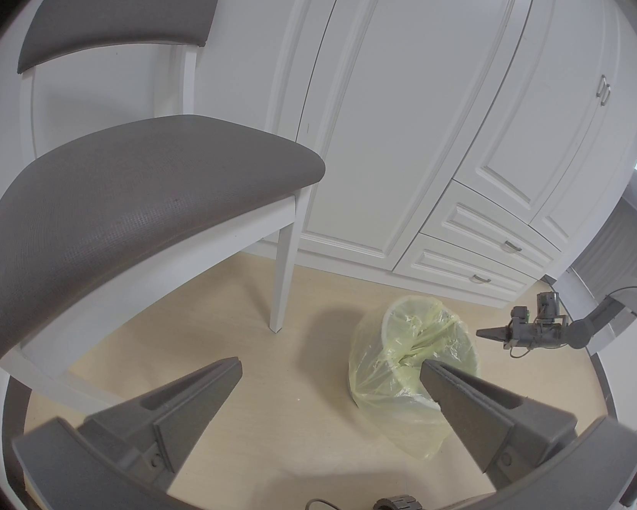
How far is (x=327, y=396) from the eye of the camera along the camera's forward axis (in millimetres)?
404

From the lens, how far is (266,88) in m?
0.35

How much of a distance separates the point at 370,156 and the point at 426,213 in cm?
22.9

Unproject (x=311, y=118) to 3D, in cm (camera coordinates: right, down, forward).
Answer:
(-1.9, -29.8, 38.7)

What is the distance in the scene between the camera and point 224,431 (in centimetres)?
29.8

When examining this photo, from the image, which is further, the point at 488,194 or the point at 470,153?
the point at 488,194

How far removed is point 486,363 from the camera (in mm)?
541

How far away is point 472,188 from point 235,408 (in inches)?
31.28

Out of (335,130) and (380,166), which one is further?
(380,166)

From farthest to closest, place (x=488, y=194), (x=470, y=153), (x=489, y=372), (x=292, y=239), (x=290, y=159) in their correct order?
(x=489, y=372) → (x=488, y=194) → (x=470, y=153) → (x=292, y=239) → (x=290, y=159)

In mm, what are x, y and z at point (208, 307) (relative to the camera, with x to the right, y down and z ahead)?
(-306, 140, 500)

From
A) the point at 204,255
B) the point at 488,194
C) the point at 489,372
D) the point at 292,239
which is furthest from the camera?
the point at 489,372

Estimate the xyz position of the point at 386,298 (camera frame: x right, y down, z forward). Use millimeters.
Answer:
(250, 160, 690)

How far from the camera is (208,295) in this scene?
1.732ft

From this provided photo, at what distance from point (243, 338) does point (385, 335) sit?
353mm

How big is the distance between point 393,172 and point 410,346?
1.313 feet

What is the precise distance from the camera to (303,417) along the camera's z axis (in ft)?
1.17

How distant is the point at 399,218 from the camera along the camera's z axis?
535 mm

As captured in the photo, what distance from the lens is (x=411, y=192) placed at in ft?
1.56

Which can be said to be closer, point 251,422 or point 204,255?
point 204,255

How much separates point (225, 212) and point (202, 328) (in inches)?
17.71

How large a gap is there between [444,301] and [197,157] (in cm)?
92.5

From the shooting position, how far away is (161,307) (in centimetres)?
45.5
